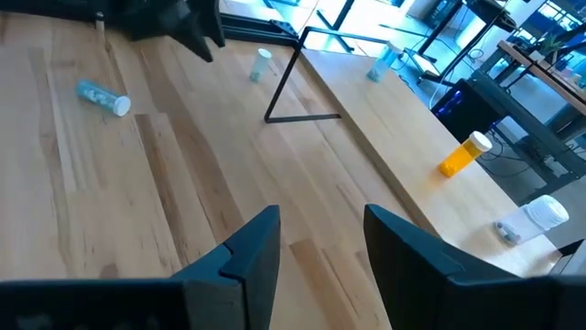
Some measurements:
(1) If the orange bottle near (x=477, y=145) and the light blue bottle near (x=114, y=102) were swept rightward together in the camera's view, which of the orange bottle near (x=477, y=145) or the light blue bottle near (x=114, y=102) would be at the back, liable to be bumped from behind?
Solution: the light blue bottle
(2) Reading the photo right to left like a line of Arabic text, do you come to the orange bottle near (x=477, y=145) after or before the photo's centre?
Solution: before
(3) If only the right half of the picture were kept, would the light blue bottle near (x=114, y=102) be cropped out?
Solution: yes
